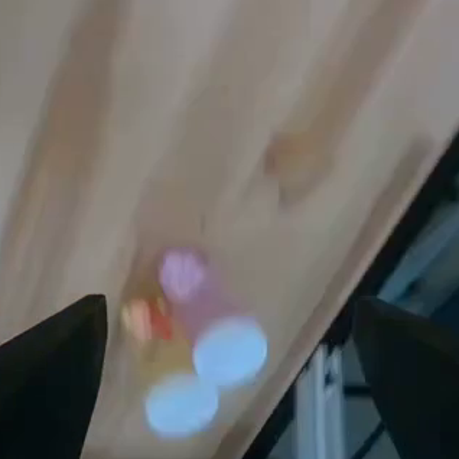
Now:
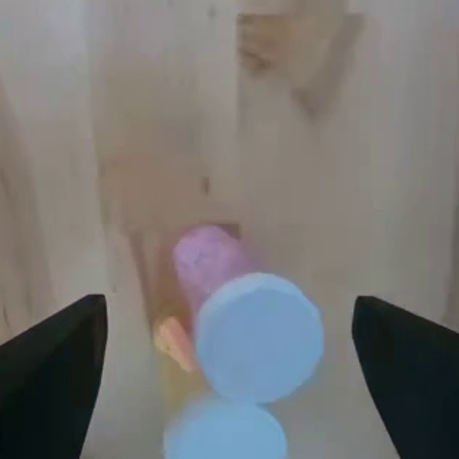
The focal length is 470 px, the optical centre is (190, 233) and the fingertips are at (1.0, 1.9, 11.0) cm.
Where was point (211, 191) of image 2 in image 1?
[206, 229]
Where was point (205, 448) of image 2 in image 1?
[175, 403]
